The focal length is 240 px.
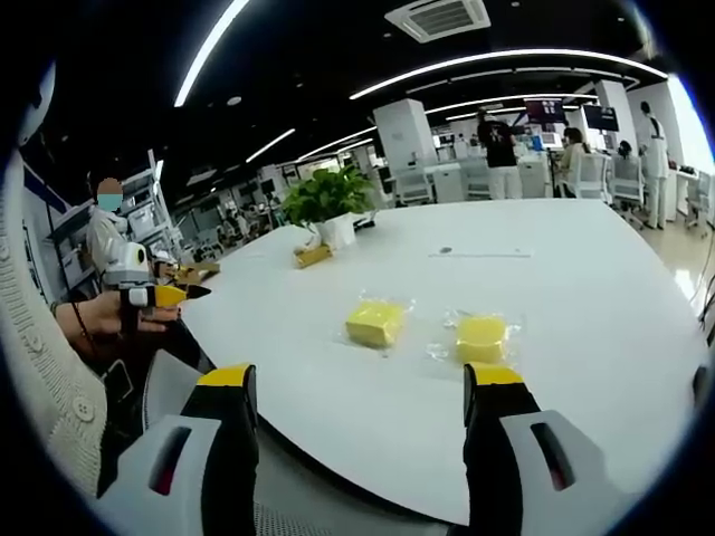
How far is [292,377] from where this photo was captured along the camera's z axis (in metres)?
0.37

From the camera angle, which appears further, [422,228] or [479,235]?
[422,228]

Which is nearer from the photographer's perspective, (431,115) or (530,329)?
(530,329)

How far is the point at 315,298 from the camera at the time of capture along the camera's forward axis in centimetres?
62.0

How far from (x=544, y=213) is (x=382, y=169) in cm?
531.1

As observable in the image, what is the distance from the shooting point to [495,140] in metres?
2.13

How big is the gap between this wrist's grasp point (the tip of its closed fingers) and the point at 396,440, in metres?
0.19

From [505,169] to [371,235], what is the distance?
7.355ft

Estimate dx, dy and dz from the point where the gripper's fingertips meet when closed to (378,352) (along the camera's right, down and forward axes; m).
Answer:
(0.021, 0.094, 0.252)

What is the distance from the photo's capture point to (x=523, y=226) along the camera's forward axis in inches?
25.26

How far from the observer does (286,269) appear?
3.015 ft

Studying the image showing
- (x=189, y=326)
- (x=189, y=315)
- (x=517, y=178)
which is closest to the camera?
(x=189, y=326)

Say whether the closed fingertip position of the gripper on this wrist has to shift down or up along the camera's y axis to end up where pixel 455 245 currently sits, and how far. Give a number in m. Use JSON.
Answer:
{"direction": "up", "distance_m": 0.113}

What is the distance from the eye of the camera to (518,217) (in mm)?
723

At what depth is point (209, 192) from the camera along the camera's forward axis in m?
5.06

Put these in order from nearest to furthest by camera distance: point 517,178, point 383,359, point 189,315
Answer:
point 383,359 → point 189,315 → point 517,178

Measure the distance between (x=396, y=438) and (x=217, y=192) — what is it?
260.94 inches

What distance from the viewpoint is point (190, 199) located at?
4.73 m

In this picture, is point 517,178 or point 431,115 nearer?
point 517,178

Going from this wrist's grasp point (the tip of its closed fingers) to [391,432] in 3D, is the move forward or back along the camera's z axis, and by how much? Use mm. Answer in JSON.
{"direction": "forward", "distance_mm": 107}

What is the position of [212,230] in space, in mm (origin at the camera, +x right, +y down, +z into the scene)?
(-3765, -863, 5195)

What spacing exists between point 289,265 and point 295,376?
639 millimetres

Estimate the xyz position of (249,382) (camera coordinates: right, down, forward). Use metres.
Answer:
(-0.049, 0.053, 0.088)

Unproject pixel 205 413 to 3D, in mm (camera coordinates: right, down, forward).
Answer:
(-57, 55, 60)

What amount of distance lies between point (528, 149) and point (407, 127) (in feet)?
9.88

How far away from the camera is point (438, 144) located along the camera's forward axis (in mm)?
5508

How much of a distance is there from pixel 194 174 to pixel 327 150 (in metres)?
3.48
